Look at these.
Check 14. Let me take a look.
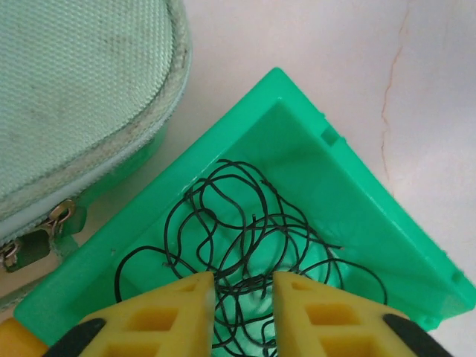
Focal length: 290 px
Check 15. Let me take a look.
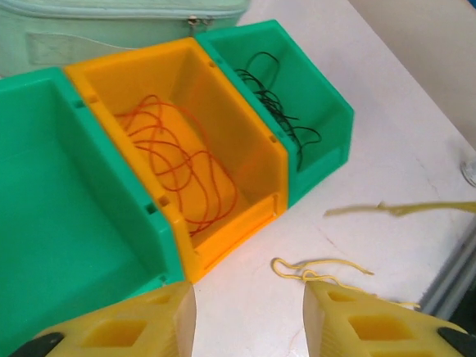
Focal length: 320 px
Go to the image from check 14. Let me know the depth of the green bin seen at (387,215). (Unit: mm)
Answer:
123 mm
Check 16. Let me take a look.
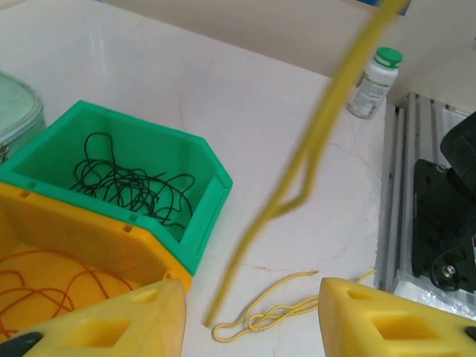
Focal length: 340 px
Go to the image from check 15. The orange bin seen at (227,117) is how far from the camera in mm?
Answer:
296 mm
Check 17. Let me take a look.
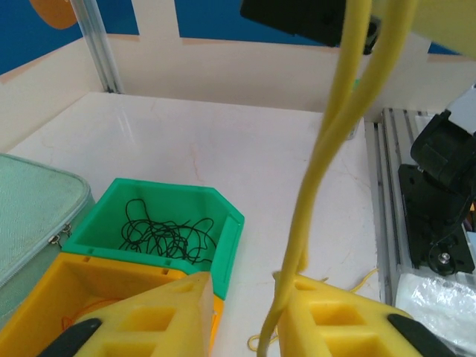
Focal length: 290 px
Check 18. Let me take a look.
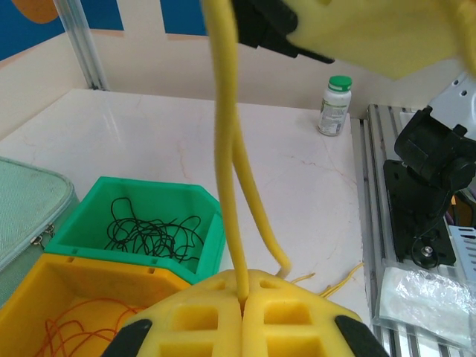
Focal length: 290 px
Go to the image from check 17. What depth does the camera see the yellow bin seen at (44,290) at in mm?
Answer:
284 mm
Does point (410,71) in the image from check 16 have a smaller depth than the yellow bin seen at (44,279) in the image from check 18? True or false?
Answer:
false
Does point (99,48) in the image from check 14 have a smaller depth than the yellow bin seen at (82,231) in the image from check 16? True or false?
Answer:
true
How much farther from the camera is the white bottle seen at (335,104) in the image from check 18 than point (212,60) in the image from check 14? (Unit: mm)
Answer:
350 mm
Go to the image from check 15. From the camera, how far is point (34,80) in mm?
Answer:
213 mm
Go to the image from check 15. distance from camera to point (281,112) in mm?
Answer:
401 mm
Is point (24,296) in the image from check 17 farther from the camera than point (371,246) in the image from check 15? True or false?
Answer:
false
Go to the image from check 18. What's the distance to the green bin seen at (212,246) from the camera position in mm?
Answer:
351 mm
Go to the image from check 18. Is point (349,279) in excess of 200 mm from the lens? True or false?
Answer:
true
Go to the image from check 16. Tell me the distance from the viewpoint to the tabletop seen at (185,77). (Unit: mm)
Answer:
556 mm
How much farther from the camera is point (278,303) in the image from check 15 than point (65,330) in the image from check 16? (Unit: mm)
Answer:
231 mm
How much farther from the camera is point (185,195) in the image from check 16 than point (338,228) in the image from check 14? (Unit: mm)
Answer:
224 mm
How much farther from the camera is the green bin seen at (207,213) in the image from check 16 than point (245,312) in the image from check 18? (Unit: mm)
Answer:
268 mm
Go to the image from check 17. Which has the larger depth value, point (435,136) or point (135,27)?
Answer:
point (135,27)
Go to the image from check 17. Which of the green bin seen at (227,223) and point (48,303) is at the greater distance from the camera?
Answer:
the green bin seen at (227,223)
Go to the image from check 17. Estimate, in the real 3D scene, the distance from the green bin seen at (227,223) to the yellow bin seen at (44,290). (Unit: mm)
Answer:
205 mm
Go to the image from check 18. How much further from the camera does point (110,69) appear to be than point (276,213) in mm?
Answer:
356 mm
